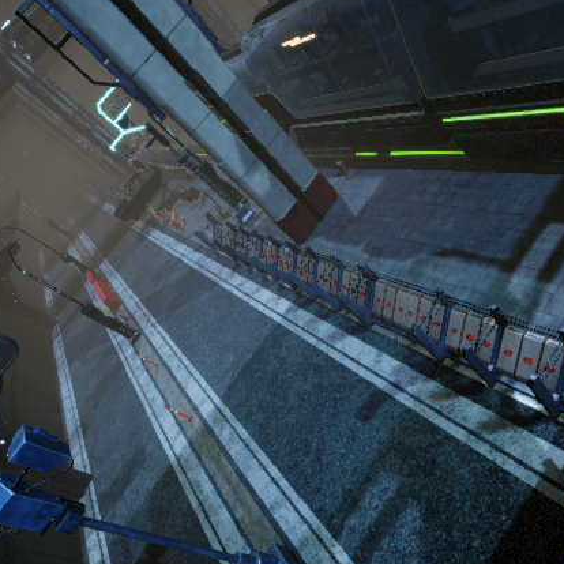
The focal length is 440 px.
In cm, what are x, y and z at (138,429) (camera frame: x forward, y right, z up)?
(1511, -473, -503)

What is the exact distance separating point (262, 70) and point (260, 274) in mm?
9262

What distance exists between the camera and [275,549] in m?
7.86

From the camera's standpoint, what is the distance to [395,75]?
13.2 m

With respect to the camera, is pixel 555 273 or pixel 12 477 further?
pixel 555 273

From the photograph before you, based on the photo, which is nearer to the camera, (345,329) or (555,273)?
(555,273)

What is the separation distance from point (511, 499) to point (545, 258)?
15.2 feet

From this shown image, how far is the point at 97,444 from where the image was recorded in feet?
54.2

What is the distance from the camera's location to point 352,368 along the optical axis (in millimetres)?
9940

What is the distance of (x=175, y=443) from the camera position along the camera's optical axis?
13.1 meters

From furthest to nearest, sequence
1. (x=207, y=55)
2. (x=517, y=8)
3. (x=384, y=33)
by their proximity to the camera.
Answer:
(x=207, y=55) → (x=384, y=33) → (x=517, y=8)

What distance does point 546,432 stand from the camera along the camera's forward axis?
20.3ft

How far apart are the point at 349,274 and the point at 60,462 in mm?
7371

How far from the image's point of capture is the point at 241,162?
1331 centimetres

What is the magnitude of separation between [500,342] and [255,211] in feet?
45.4

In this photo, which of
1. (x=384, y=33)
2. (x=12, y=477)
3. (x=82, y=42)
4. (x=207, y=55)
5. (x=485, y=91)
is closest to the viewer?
(x=12, y=477)

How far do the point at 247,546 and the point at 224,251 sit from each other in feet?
35.4

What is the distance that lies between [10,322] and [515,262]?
27.7 meters

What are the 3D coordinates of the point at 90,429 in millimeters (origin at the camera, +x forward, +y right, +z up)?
(17648, -7273, -5800)

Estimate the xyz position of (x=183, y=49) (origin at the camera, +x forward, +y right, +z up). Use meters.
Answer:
(12.01, -2.39, 5.84)

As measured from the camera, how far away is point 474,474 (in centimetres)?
660

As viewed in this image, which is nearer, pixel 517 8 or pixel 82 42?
pixel 517 8

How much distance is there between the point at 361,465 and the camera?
323 inches
